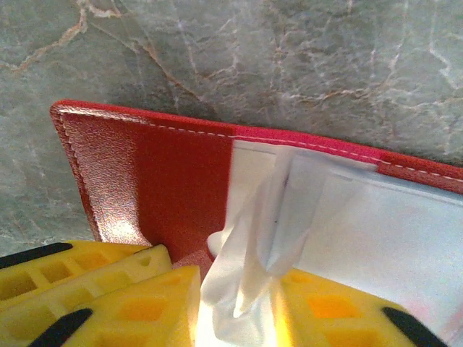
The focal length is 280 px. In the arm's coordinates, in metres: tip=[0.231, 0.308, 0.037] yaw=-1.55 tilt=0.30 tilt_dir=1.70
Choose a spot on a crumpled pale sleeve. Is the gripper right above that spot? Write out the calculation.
Crumpled pale sleeve: pixel (254, 254)
Spot straight below the gripper: (245, 252)
Gap right in the picture ≈ 0.003 m
Gap up in the picture ≈ 0.000 m
Picture right, in the arm's axes = (cos(yaw), sin(yaw)) = (cos(-1.55), sin(-1.55)) = (0.021, -1.000)
Picture up, in the arm's axes = (-sin(yaw), cos(yaw)) = (1.000, 0.021)
Move = gap right × picture right + gap up × picture up = 0.003 × (0.021, -1.000) + 0.000 × (1.000, 0.021) = (0.000, -0.003) m
Target = tip + move = (0.231, 0.308) + (0.000, -0.003) = (0.231, 0.305) m
Distance to move = √(0.000² + (-0.003)²) = 0.003 m
Lined up (within 0.02 m)? 0.003 < 0.02, so yes
